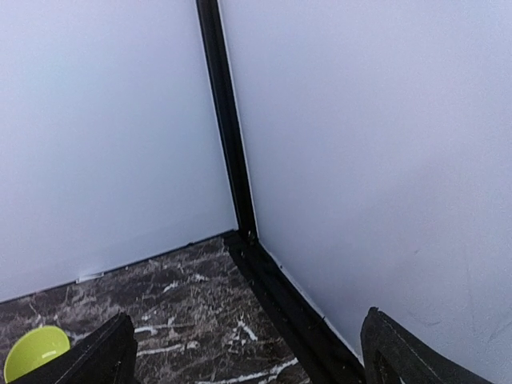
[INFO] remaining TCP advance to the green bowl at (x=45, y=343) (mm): 87
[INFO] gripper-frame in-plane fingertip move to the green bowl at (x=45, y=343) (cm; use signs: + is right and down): -28.2, 21.5
